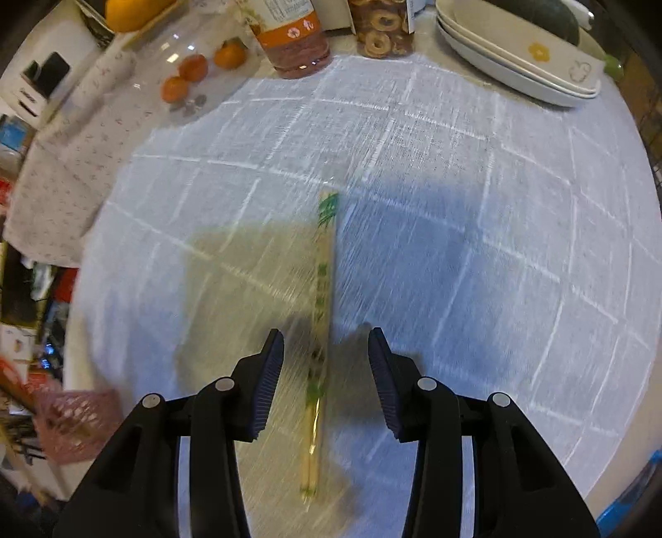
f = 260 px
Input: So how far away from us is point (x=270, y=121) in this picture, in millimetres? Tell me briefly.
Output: The z-distance from the camera to point (x=270, y=121) is 174 millimetres.
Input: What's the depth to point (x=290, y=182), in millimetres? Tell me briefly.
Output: Point (x=290, y=182) lies at roughly 156 millimetres from the camera.
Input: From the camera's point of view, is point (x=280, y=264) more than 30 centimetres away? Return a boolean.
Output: False
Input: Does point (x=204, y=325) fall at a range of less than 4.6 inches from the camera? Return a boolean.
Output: False
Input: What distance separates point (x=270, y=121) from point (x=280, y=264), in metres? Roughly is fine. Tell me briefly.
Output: The 3D distance between point (x=270, y=121) and point (x=280, y=264) comes to 0.12 metres.
